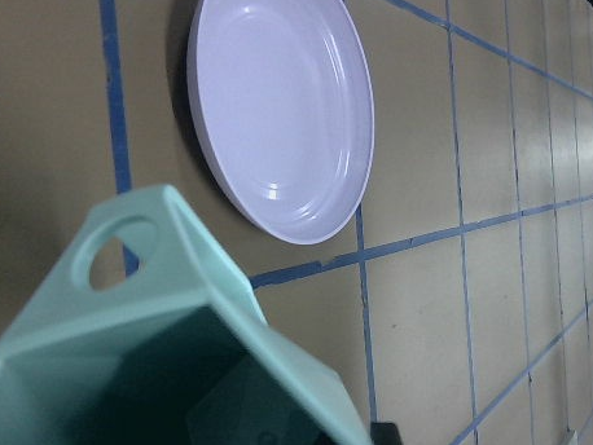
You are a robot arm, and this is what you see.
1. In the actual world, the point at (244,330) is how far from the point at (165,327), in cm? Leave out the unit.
2.9
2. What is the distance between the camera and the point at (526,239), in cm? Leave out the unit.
94.7
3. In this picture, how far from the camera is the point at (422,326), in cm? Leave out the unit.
61.7
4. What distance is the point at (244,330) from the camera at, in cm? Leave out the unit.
17.6
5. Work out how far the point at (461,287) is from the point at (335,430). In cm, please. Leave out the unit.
61.7
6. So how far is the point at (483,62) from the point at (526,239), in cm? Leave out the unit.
29.9
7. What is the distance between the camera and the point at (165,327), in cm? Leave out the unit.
18.9
